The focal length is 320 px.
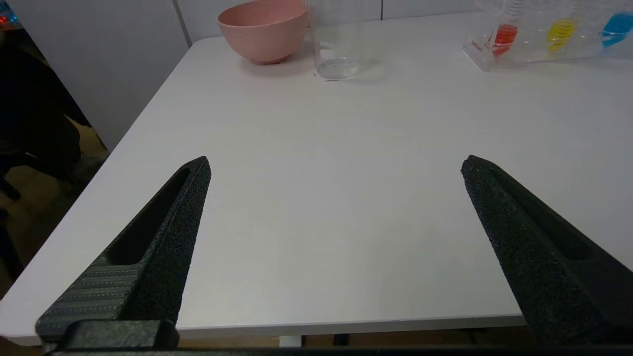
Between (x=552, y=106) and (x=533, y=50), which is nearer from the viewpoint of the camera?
(x=552, y=106)

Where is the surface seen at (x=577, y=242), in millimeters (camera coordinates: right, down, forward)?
(65, 16, 77)

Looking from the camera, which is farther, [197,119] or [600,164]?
[197,119]

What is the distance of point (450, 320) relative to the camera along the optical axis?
215mm

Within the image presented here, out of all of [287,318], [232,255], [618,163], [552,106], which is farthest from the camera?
[552,106]

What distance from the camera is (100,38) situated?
715 mm

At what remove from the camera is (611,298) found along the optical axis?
0.06m

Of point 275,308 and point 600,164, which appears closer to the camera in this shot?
point 275,308

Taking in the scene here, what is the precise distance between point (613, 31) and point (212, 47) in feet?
2.01

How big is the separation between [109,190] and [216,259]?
0.546 feet

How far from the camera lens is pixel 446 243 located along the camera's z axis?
0.25 meters

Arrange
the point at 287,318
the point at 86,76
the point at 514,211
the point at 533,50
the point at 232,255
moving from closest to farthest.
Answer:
the point at 514,211, the point at 287,318, the point at 232,255, the point at 533,50, the point at 86,76

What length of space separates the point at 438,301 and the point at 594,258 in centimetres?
16.7

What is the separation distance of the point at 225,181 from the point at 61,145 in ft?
3.38

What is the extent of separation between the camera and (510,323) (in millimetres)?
214

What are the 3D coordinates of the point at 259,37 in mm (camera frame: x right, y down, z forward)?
(-78, -202, 467)

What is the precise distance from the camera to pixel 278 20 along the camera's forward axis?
22.11 inches

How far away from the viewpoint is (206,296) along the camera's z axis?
242 millimetres

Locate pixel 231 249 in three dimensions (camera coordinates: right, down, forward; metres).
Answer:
(-0.070, 0.063, 0.271)

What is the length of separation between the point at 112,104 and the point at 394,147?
83.3 cm

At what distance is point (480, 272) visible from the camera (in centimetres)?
23.4

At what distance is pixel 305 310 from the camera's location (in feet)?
0.75

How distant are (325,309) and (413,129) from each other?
0.23 meters
